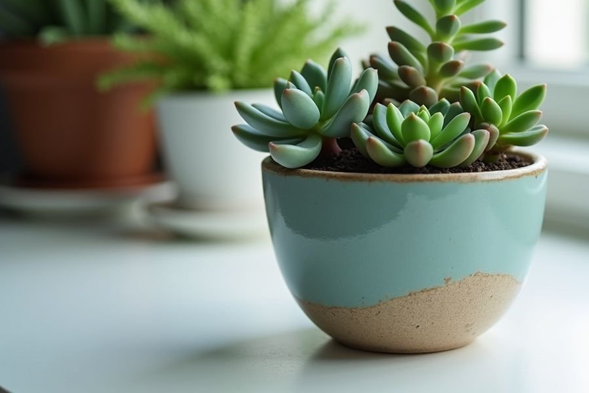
Question: Tell me if the mint green glazed pot at pixel (406,251) is beyond 160 cm from the camera.
Answer: no

Question: Estimate how far from the lens the white saucer at pixel (71,198) is. Roughly is fine.
Answer: 96 cm

Question: Of the terracotta pot at pixel (75,114) and the surface at (303,196), which has the smaller depth?
Answer: the surface at (303,196)

Question: What's the camera depth reading for the white ceramic pot at pixel (211,150)? Roughly is fine.
Answer: 90 cm

Question: Is it the case that the surface at (412,194) lies farther from the camera than the surface at (241,239)?
Answer: no

Question: Between the white saucer at pixel (71,198) and the white ceramic pot at pixel (211,150), how far is it? Roughly is fine.
Answer: 13 cm

Question: how far away is the surface at (48,170) from the camera in this shot
Roughly is fine.
Answer: 99 cm

